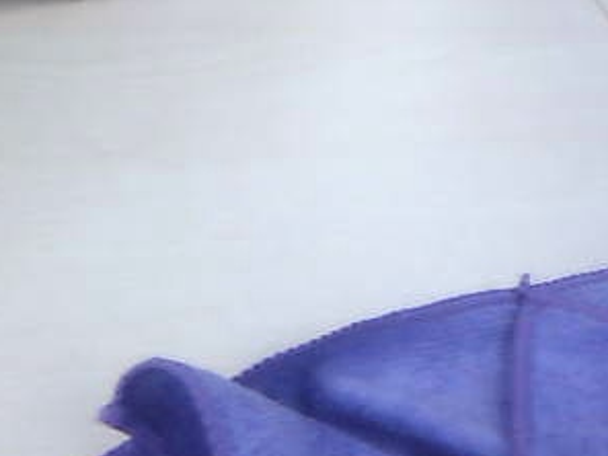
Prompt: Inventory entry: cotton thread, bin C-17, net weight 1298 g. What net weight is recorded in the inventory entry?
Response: The recorded net weight is 1298 g.

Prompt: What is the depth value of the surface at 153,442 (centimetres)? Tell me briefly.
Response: Its depth is about 21.0 cm.

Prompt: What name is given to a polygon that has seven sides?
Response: A heptagon

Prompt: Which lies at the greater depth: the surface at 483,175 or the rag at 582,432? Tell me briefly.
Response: The surface at 483,175 sits farther back.

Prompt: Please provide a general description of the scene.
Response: A piece of purple-blue fabric lies on a pale, nearly white surface, occupying the lower part of the view. Its edge is stitched, a raised seam is visible towards the right, and part of it is folded over on the left. Most of the remaining surface is empty.

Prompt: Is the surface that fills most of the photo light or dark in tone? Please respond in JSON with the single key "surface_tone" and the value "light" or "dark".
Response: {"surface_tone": "light"}

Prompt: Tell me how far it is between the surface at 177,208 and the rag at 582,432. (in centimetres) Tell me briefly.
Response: I get 13.8 cm.

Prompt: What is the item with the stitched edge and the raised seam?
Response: A piece of fabric

